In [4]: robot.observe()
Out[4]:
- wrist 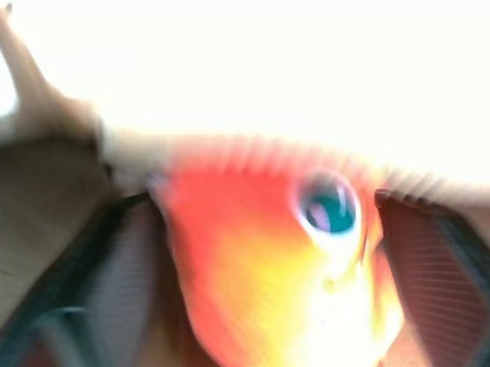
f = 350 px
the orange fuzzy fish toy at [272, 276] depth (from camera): 0.080 metres
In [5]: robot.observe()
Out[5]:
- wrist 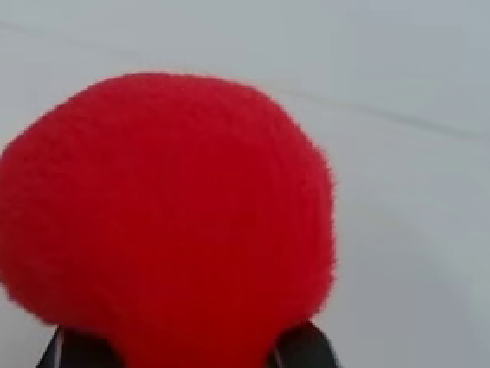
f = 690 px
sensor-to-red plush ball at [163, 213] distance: 0.069 metres
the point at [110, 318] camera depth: 0.067 metres
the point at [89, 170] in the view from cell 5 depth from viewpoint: 0.070 metres
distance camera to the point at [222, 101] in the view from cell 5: 0.075 metres
